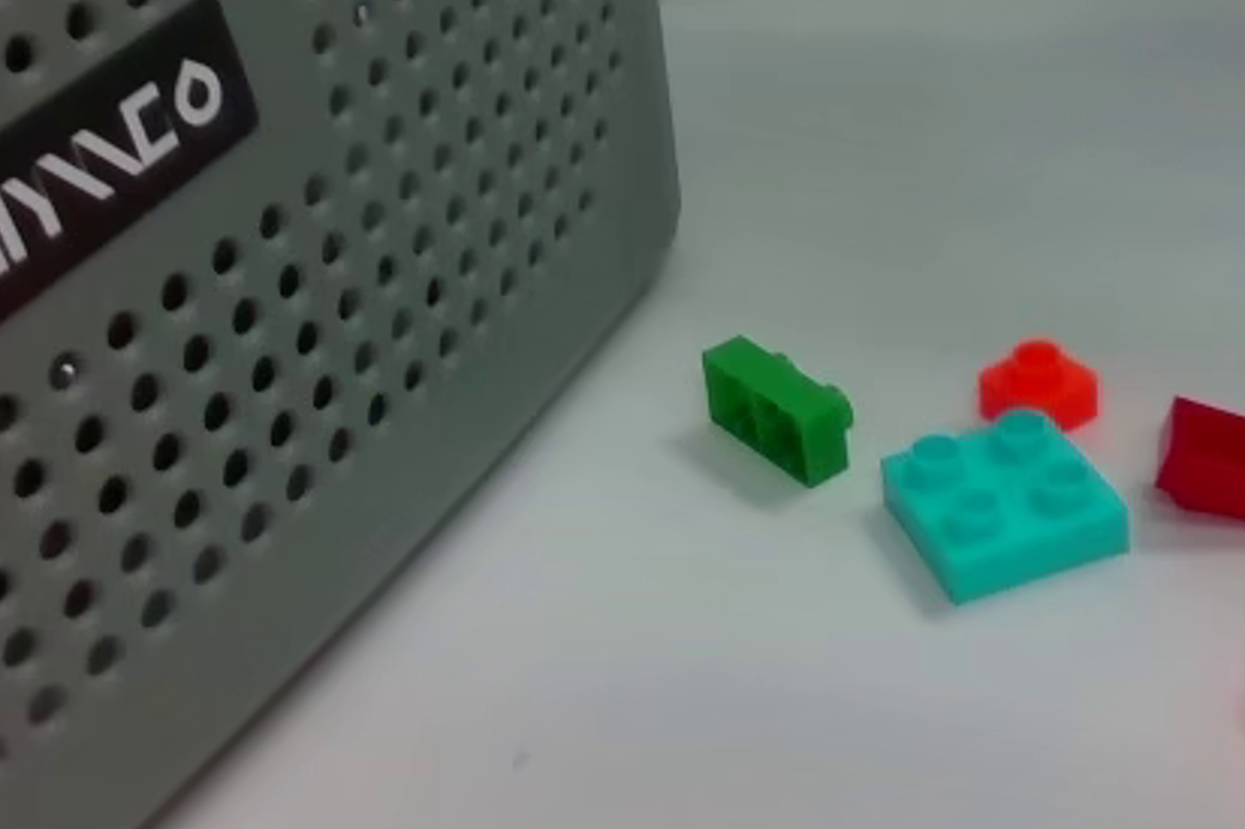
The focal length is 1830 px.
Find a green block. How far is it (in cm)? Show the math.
Position in the image: (767, 405)
Endpoints: (704, 359), (847, 454)
Size in the image = √((847 - 704)² + (454 - 359)²) = 172 px
Real size ≈ 3.3 cm
Depth = focal length × real size / size in the image = 1830 × 3.3 / 172 = 35.1 cm
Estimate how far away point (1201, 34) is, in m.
0.475
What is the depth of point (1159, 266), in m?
0.381
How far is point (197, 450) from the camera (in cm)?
26.3
